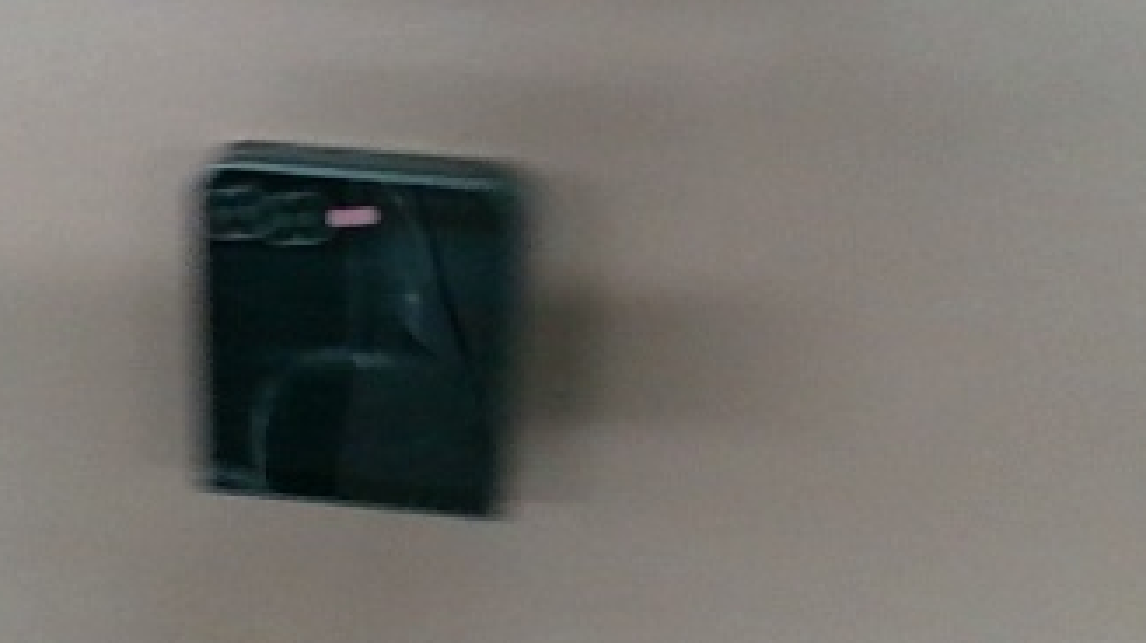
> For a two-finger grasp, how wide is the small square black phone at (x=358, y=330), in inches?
Around 2.7in, I'd say.
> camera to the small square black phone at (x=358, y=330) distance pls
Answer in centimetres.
Depth: 29.7cm.
